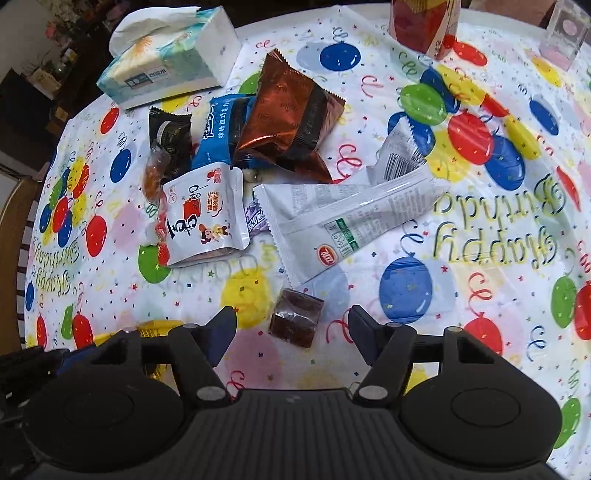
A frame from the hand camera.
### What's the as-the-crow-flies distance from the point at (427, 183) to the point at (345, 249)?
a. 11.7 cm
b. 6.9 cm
b.

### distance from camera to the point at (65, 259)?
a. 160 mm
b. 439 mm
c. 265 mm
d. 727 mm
c.

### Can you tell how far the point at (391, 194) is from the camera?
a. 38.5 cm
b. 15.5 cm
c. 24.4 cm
b.

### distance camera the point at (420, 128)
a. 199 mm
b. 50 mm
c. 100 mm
a.

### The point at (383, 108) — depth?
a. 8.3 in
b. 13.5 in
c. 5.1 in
a.

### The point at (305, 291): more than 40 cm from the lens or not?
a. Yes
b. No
b.

